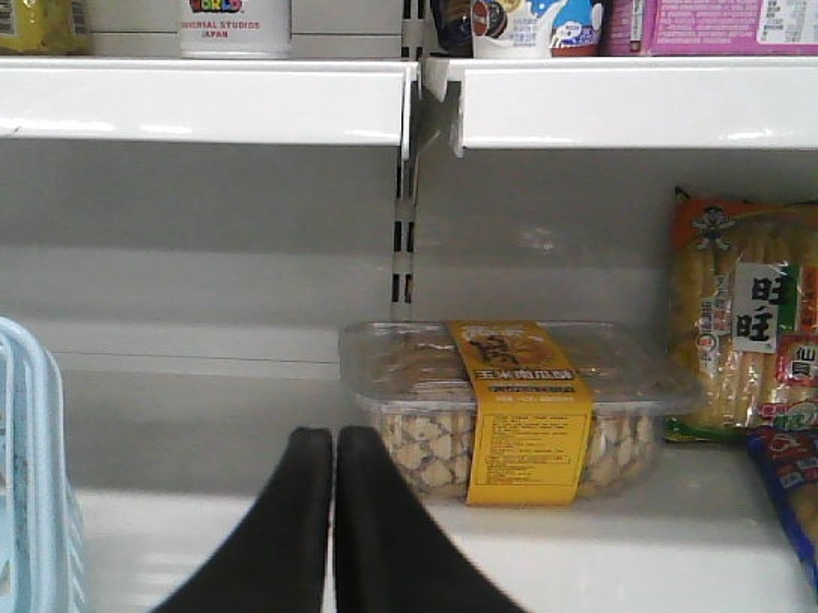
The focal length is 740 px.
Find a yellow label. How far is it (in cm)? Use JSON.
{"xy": [536, 403], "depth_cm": 47.1}
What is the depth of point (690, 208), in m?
0.603
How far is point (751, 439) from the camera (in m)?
0.569
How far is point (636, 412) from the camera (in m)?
0.479
